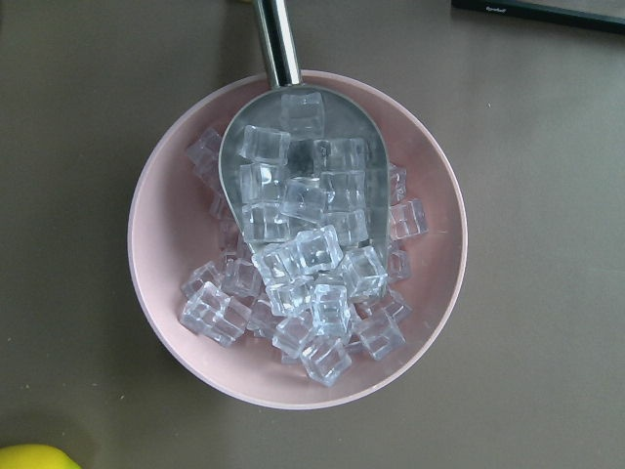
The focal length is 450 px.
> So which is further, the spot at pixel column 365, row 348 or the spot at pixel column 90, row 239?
the spot at pixel column 90, row 239
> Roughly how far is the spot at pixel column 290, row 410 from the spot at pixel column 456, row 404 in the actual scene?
around 0.138 metres
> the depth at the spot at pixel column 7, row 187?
around 0.347 metres
